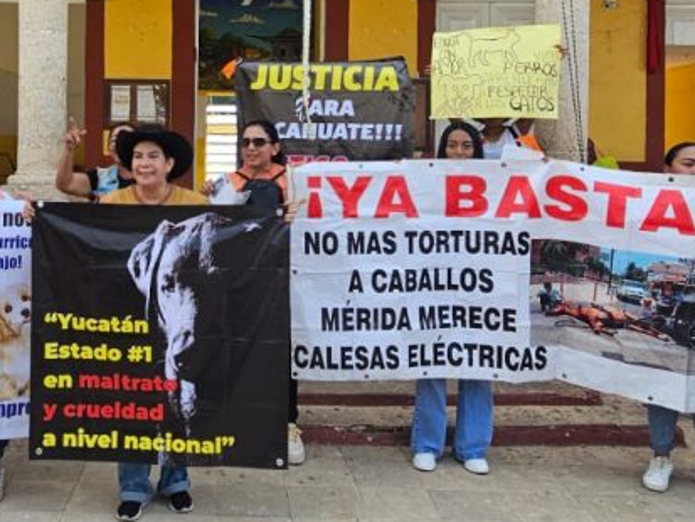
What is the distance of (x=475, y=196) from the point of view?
15.9 ft

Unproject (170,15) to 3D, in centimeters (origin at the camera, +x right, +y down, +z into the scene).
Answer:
(-210, -291, 990)

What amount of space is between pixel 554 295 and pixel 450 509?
4.17ft

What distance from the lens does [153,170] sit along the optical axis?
4.05 meters

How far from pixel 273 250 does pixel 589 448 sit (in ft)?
8.04

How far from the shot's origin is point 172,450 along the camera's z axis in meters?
4.10

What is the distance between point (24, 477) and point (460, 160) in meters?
2.85

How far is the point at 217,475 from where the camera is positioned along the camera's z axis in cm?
468

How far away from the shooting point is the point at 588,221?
4933mm

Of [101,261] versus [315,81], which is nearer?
[101,261]

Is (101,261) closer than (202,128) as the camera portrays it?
Yes

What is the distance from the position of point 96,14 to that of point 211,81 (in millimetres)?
1630

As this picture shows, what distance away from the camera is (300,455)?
195 inches

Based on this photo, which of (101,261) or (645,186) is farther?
(645,186)

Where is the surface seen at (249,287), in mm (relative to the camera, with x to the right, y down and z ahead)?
(-472, 113, 4120)

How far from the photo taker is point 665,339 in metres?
4.88

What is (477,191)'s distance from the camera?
15.9ft

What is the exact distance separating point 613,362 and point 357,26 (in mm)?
6383

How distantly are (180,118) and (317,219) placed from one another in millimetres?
5772

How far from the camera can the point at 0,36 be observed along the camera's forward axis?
10261 mm

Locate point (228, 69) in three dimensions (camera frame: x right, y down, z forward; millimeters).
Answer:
(-1458, -2321, 10300)

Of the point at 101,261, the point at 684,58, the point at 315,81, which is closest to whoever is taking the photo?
the point at 101,261

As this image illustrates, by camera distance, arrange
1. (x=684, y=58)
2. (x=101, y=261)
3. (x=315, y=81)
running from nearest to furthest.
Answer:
(x=101, y=261) < (x=315, y=81) < (x=684, y=58)
